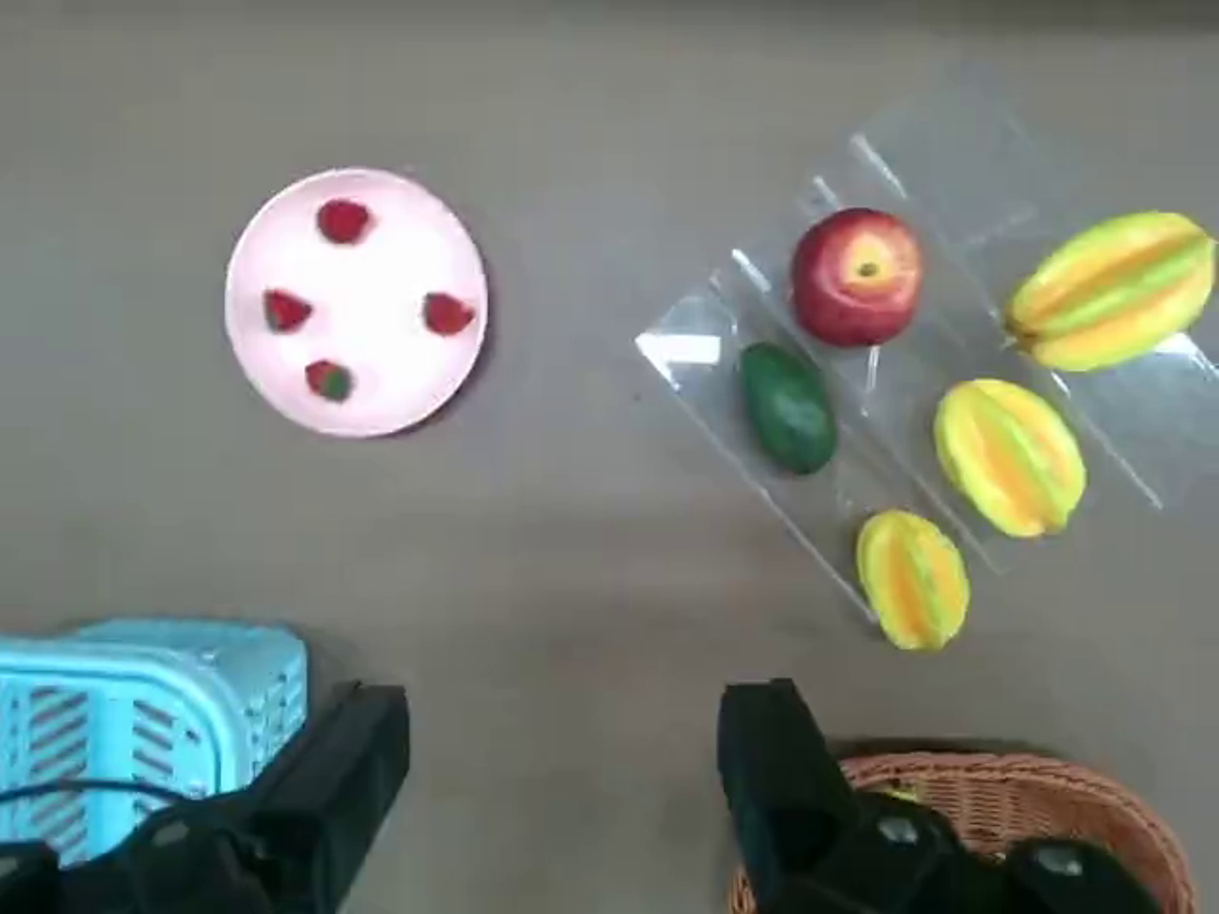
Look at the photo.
Prompt: How far off is the red apple at x=858, y=275 from the green fruit at x=789, y=406? Round it. Reply in plain English.
Response: Somewhere around 11 cm.

Prompt: How wide does the green fruit measure? Round it. Reply in plain English.
Response: Something like 6 cm.

Prompt: Tell me how long the green fruit is, end to end. Round it. Reply in plain English.
Response: Roughly 9 cm at its longest.

Prompt: Of the green fruit and the red apple, which is a longer way from the camera? Reply in plain English.
Response: Probably the green fruit.

